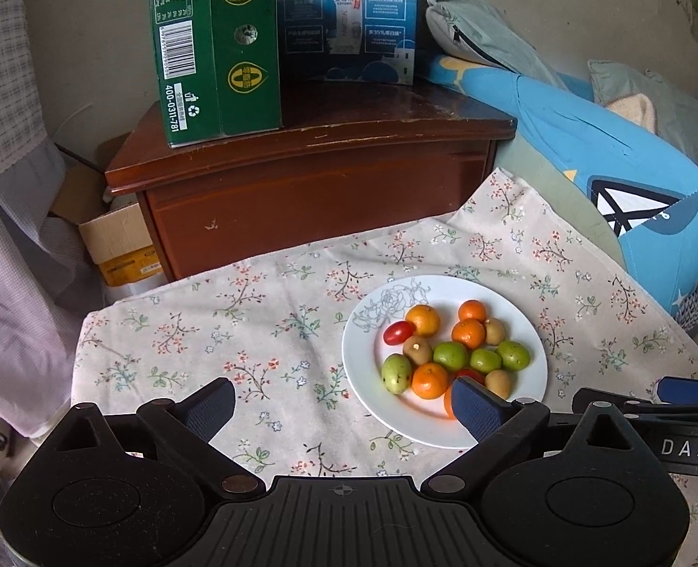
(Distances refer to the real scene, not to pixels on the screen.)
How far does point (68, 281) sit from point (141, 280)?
12.8cm

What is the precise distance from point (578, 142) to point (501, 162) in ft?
0.46

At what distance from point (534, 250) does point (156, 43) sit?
1.549 feet

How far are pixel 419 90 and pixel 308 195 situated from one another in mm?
267

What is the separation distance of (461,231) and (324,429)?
1.041 feet

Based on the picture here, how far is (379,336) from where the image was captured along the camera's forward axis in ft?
1.11

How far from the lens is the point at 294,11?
0.43 meters

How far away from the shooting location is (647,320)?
0.888ft

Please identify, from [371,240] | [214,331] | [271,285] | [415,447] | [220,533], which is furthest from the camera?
[371,240]

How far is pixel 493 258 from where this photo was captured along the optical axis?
1.426 feet

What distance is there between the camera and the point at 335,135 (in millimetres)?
331

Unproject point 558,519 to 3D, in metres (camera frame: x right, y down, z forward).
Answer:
(0.037, 0.041, 0.043)

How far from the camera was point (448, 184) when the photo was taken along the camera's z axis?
0.45 metres

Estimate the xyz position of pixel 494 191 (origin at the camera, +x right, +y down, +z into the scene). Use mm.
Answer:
(186, -119, 415)

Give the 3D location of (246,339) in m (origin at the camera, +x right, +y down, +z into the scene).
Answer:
(-0.102, 0.056, 0.338)

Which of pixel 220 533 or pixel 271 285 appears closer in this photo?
pixel 220 533

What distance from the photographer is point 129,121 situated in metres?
0.57

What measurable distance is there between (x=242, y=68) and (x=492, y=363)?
34.5cm

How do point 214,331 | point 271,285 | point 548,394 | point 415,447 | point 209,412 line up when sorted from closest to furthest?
point 209,412, point 415,447, point 548,394, point 214,331, point 271,285

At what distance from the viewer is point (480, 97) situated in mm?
446

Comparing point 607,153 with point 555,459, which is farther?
point 607,153

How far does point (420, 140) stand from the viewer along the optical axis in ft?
1.21

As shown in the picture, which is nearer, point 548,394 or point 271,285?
point 548,394
